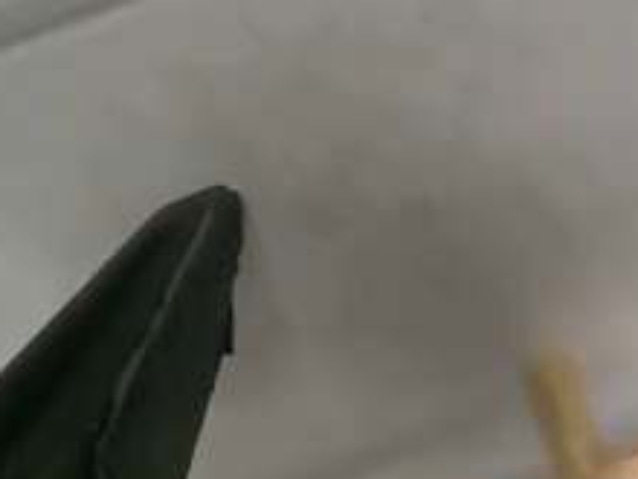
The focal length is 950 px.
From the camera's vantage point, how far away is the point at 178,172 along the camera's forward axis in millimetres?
155

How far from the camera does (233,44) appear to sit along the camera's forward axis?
0.14m

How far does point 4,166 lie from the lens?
0.15 metres

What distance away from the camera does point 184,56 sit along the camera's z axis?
14.0 centimetres

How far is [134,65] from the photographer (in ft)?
0.46

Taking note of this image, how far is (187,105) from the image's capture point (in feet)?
0.48

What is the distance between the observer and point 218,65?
0.14 m
